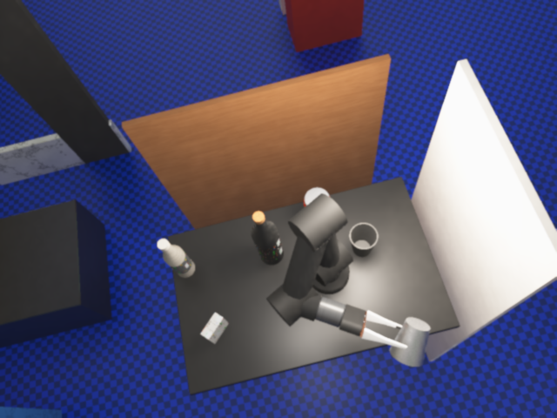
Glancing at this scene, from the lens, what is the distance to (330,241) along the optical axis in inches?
46.81

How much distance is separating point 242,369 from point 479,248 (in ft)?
2.45

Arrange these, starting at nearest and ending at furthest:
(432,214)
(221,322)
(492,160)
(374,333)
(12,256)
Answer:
(492,160)
(374,333)
(221,322)
(432,214)
(12,256)

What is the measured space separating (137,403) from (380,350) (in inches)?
46.27

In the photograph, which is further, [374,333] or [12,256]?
[12,256]

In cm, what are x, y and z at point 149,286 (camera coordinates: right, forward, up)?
(-67.6, 249.7, -40.7)

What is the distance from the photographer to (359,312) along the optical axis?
4.127 feet

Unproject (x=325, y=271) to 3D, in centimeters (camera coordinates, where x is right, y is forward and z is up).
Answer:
(12.7, 130.7, -17.0)

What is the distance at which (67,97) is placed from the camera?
2348 millimetres

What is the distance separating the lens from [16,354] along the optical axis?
7.954 feet

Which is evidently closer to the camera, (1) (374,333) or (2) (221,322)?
(1) (374,333)

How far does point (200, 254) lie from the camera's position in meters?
1.55

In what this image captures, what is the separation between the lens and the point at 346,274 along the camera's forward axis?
56.58 inches

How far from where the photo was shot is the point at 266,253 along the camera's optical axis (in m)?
1.41

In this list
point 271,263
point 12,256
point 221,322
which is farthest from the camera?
point 12,256

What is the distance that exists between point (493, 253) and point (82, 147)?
2291 millimetres

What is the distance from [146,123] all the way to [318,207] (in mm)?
630

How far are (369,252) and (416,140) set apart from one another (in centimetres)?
142.9

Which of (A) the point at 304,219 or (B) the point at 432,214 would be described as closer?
(A) the point at 304,219

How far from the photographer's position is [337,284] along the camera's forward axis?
56.23 inches

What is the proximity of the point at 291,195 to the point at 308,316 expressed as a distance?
91.1 cm

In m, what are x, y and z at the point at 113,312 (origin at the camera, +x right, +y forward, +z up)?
(-0.850, 2.462, -0.532)

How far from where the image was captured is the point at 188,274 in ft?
4.96
